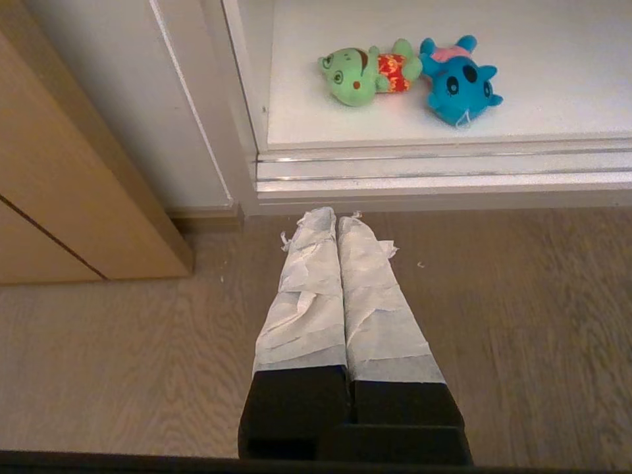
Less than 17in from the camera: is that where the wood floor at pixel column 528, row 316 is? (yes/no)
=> No
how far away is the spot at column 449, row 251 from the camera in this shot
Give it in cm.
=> It's 81cm away.
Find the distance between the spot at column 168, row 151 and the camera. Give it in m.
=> The spot at column 168, row 151 sits about 0.63m away.
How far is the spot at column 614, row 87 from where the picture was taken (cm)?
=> 87cm.
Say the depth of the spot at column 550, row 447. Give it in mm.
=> Maybe 659mm.
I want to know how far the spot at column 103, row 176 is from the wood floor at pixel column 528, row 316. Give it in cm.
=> That's roughly 70cm.
